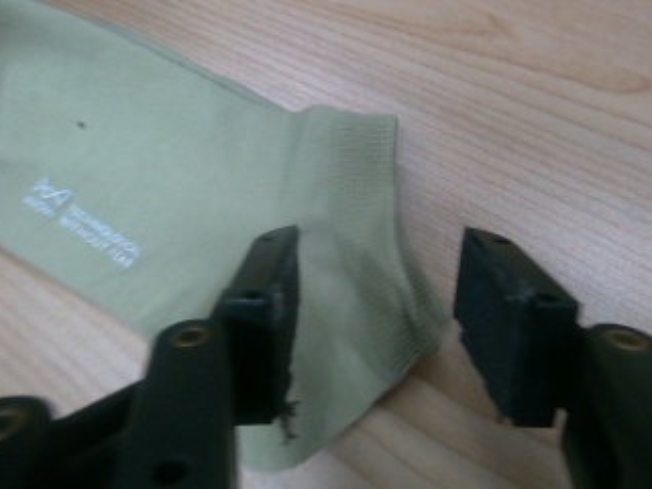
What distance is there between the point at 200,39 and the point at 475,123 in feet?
0.331

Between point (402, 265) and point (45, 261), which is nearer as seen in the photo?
point (402, 265)

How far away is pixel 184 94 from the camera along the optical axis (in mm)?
148

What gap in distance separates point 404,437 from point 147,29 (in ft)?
0.537

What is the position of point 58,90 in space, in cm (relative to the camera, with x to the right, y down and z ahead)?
(-8.7, -5.0, 14.4)

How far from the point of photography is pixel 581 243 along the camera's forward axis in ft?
0.415

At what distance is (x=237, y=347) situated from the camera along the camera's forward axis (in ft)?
0.246

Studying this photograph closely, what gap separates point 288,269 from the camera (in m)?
0.086

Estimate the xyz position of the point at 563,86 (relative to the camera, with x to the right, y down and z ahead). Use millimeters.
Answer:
(76, -50, 139)

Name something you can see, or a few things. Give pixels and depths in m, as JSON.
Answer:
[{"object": "ribbed cuff", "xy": [367, 235], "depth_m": 0.111}]

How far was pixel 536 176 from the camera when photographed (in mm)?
133

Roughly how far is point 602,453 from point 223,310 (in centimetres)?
6.0

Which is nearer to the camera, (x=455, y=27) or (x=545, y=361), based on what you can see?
(x=545, y=361)

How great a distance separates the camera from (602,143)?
0.435 ft

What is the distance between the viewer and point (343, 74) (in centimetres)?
14.9

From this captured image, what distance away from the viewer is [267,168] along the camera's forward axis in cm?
12.8

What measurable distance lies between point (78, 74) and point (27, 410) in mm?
126

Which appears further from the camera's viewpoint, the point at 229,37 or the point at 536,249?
the point at 229,37
